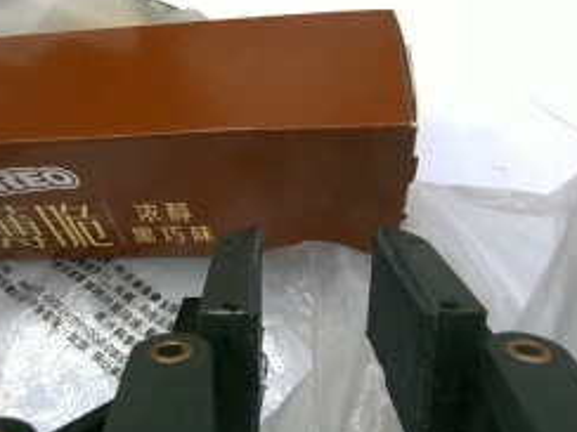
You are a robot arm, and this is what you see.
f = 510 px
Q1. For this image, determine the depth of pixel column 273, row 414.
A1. 13.4 centimetres

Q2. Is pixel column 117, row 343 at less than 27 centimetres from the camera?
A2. yes

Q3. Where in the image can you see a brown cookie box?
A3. column 93, row 131

